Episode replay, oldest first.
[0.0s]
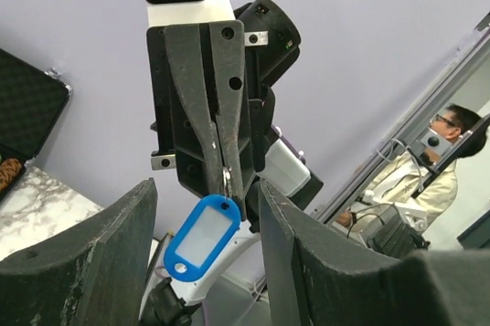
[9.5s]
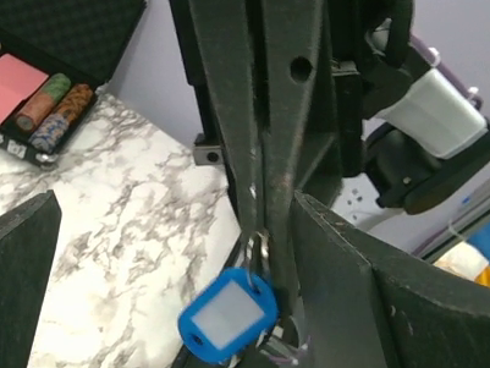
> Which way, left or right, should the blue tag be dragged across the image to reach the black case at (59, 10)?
Left
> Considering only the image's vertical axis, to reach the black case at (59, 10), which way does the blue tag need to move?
Up
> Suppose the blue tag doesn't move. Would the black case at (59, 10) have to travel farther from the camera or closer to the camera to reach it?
Closer
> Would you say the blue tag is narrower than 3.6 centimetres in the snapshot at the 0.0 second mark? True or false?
True
